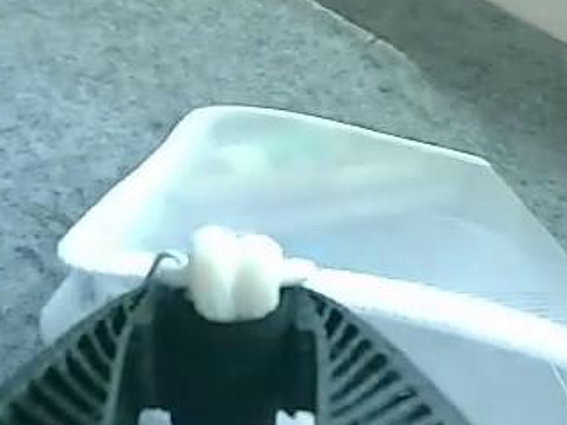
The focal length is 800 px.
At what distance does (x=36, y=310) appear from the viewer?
10.08 inches

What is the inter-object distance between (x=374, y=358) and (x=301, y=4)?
0.326 meters

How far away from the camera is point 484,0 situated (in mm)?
462

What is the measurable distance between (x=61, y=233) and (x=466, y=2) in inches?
11.17

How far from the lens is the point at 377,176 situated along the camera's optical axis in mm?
311

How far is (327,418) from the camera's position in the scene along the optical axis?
0.100 m

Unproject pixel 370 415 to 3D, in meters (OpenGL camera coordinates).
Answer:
(0.010, -0.024, -0.099)

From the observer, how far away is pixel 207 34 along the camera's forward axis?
1.222 ft

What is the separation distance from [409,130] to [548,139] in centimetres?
7.4

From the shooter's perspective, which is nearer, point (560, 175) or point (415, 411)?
point (415, 411)

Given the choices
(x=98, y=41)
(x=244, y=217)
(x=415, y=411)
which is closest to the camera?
(x=415, y=411)

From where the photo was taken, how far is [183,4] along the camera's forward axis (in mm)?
383

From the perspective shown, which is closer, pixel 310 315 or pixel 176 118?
pixel 310 315

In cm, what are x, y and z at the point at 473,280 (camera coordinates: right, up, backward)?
(6.8, -2.4, -29.3)

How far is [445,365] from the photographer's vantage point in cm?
26.3

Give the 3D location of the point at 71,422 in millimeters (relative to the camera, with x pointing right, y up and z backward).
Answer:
(-25, -25, -96)

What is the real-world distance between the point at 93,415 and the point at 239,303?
0.097ft

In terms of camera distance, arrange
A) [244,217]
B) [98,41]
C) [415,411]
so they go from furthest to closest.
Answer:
[98,41] > [244,217] > [415,411]

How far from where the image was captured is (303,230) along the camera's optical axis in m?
0.285

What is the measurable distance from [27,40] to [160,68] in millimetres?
58

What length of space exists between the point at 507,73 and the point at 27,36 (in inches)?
9.43

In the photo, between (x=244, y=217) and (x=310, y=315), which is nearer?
(x=310, y=315)

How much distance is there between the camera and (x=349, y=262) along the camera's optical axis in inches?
11.06
